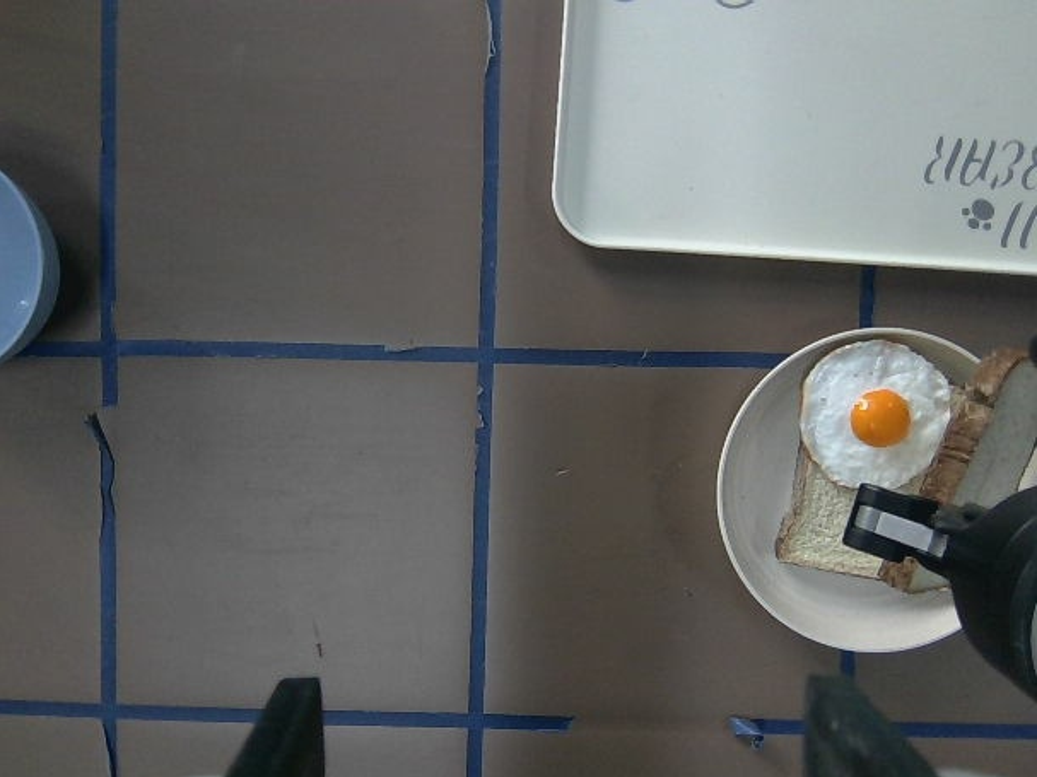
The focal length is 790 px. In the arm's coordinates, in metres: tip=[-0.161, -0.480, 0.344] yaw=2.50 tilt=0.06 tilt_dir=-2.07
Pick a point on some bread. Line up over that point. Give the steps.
Bread: pixel (810, 533)
Where the gripper would land: (519, 474)
Error right in the image ≈ 0.181 m
Error up in the image ≈ -0.036 m
Image right, in the arm's axes = (cos(yaw), sin(yaw)) = (cos(2.50), sin(2.50)) = (-0.801, 0.598)
Image up, in the arm's axes = (-sin(yaw), cos(yaw)) = (-0.598, -0.801)
Move = error right × image right + error up × image up = 0.181 × (-0.801, 0.598) + (-0.036) × (-0.598, -0.801) = (-0.123, 0.137) m
New position = tip + move = (-0.161, -0.480) + (-0.123, 0.137) = (-0.284, -0.343) m
Length of the move = √((-0.123)² + 0.137²) = 0.184 m
Lined up before moving (within 0.02 m)? 0.184 ≥ 0.02, so no
